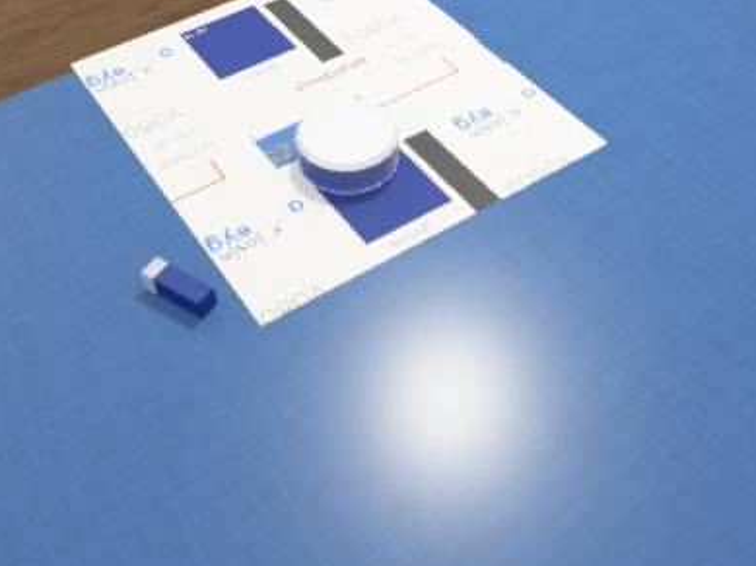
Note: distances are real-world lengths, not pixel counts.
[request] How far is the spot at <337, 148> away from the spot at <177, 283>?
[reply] 170 mm
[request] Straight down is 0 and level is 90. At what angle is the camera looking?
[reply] 38 deg
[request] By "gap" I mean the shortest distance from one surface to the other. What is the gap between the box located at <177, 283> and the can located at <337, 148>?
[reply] 136 mm
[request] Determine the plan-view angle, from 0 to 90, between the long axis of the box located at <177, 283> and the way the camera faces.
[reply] 58 deg
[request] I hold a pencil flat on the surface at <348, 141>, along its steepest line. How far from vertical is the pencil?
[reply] 90 deg
